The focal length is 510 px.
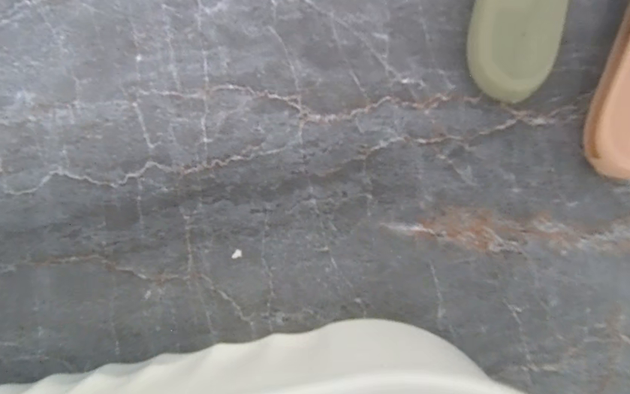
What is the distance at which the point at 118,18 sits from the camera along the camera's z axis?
0.141 metres

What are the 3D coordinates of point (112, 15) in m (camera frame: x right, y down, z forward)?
(-0.056, -0.047, 0.141)

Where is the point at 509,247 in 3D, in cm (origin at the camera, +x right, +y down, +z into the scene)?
(5.5, 1.3, 14.3)

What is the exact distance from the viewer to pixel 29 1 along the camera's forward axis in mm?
141

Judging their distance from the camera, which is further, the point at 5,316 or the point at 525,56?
the point at 5,316

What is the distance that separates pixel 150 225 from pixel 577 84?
12.6 cm

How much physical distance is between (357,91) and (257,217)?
44mm

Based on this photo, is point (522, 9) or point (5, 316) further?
point (5, 316)

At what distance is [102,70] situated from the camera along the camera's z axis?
142mm

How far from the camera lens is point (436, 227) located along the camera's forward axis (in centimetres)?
14.3

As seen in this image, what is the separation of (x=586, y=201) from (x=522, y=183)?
0.060ft

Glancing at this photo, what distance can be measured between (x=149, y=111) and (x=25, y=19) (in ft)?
0.137

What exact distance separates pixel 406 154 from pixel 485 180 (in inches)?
0.92

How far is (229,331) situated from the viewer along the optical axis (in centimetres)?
14.7

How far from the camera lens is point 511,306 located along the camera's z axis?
144 millimetres

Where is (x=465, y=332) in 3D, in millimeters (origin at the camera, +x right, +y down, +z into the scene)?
(43, 37, 145)

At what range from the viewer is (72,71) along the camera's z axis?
0.143 m

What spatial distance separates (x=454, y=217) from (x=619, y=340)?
58 millimetres

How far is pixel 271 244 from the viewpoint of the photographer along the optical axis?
14.5cm

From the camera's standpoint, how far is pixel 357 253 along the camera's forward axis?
5.68 inches
